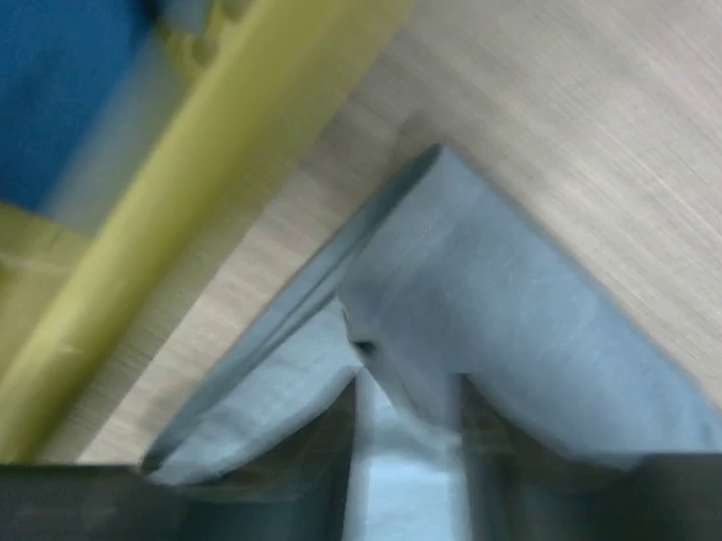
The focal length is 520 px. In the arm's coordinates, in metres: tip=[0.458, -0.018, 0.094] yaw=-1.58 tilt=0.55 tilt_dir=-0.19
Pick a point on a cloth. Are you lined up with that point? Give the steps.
Cloth: at (438, 284)
Spot straight below the gripper: (393, 303)
Offset right in the picture ≈ 0.019 m
Offset up in the picture ≈ 0.008 m
Picture right, in the arm's axes = (cos(yaw), sin(yaw)) = (cos(-1.58), sin(-1.58)) = (-0.009, -1.000)
Picture up, in the arm's axes = (-sin(yaw), cos(yaw)) = (1.000, -0.009)
Move = offset right · picture right + offset up · picture up = 0.019 · (-0.009, -1.000) + 0.008 · (1.000, -0.009) = (0.008, -0.019) m
Target = tip + move = (0.458, -0.018) + (0.008, -0.019) = (0.466, -0.037) m
Length of the move = √(0.008² + (-0.019)²) = 0.021 m
Lined up (within 0.02 m)? 0.021 ≥ 0.02, so no
